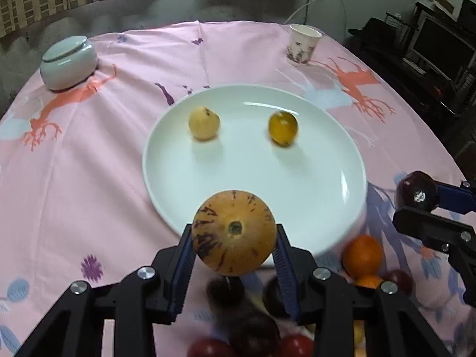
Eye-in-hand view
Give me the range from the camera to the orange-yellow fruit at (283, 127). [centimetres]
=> about 27.4 centimetres
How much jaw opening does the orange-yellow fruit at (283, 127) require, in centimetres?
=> about 3.9 centimetres
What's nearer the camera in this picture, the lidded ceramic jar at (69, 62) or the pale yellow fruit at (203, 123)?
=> the pale yellow fruit
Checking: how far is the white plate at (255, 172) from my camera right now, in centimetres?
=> about 26.6 centimetres
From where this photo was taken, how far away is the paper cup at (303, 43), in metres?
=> about 0.411 metres
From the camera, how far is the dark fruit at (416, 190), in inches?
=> about 4.2 inches
